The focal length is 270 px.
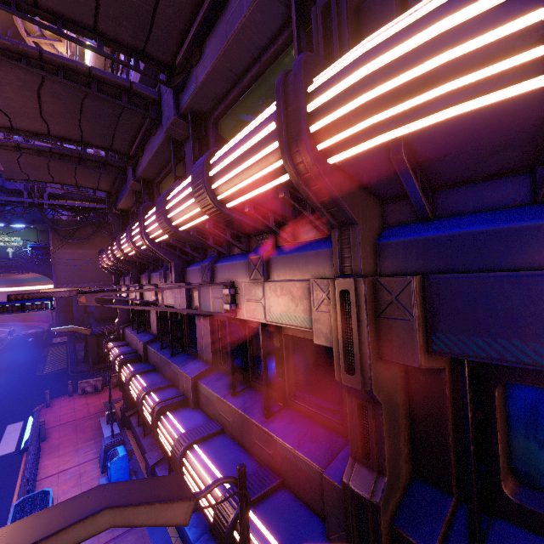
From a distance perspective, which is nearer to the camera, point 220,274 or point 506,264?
point 506,264

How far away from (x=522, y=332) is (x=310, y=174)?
1935 millimetres

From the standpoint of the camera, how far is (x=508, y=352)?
75.4 inches

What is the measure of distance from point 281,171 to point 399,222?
1.25 m

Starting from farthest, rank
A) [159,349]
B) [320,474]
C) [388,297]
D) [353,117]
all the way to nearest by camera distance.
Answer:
[159,349] → [320,474] → [388,297] → [353,117]

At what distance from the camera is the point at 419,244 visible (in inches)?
93.9

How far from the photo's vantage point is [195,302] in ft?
14.7

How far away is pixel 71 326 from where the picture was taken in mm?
11156

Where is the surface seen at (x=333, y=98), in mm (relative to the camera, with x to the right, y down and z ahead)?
(456, -1286, 2012)

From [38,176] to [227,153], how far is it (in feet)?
43.7

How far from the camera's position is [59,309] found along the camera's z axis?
47.5m

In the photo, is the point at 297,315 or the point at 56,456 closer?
the point at 297,315

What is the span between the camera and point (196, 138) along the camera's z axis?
6496 millimetres

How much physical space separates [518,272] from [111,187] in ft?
51.0

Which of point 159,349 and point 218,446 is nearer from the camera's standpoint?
point 218,446

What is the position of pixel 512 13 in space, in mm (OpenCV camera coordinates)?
(1186, -1274, 1339)

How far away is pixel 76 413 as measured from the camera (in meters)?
16.6

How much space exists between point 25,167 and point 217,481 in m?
13.9

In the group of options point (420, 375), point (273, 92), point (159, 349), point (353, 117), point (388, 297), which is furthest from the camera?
point (159, 349)

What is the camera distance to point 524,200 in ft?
6.77

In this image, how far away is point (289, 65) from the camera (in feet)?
14.6

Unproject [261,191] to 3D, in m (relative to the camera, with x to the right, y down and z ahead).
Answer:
(-0.12, -0.88, 2.98)

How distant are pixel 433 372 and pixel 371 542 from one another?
1616mm
